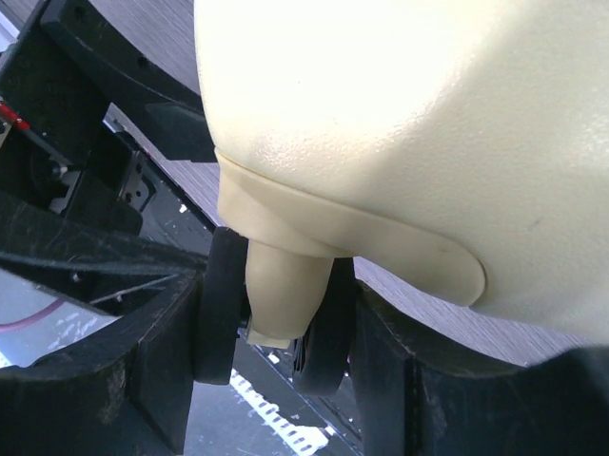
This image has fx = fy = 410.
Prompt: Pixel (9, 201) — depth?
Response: Approximately 0.140 metres.

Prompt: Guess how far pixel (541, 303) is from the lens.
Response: Approximately 0.094 metres.

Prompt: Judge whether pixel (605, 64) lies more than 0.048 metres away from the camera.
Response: Yes.

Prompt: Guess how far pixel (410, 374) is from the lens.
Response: Approximately 0.076 metres.

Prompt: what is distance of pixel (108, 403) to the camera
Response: Approximately 0.064 metres.

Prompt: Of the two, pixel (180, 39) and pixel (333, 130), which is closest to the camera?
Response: Pixel (333, 130).

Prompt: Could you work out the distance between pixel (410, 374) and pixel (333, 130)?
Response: Approximately 0.050 metres.

